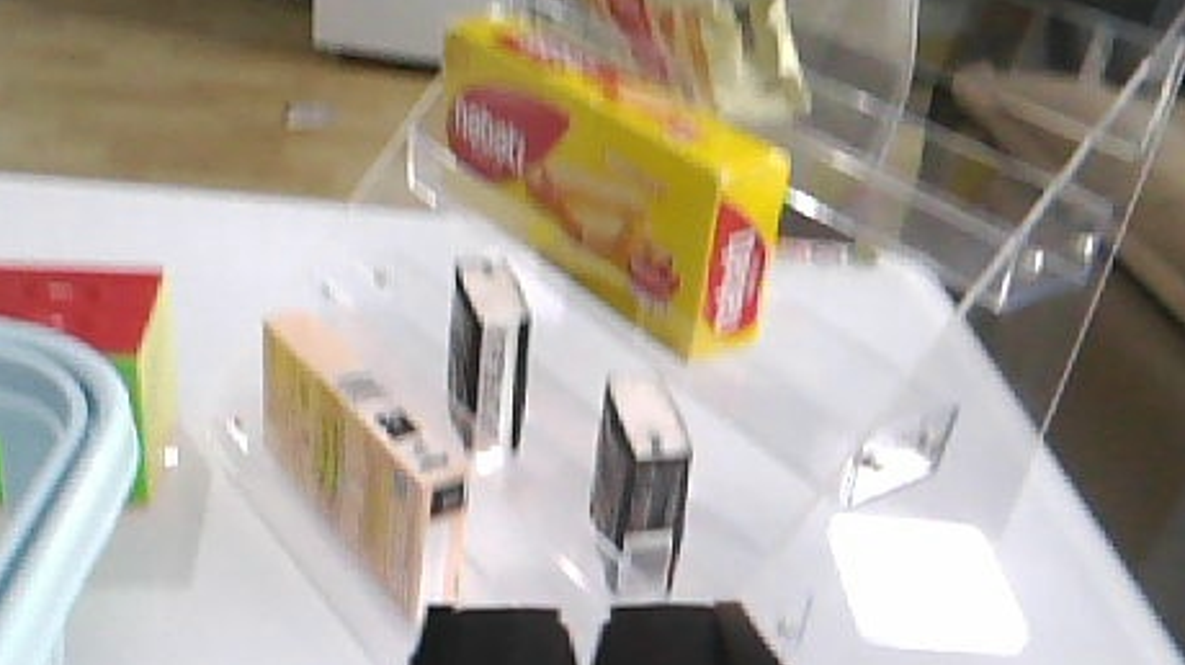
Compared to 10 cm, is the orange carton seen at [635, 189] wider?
No.
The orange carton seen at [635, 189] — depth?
503 mm.
